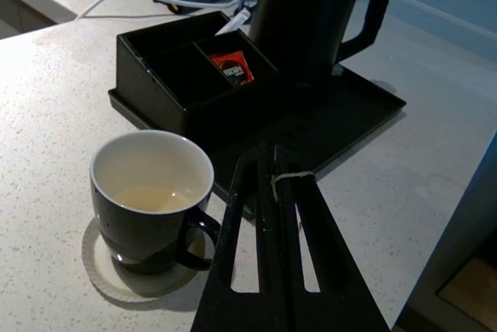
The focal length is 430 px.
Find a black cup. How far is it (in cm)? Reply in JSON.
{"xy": [150, 165], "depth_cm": 34.5}
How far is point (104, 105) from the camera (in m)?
0.512
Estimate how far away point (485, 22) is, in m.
0.854
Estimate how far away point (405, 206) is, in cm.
48.9
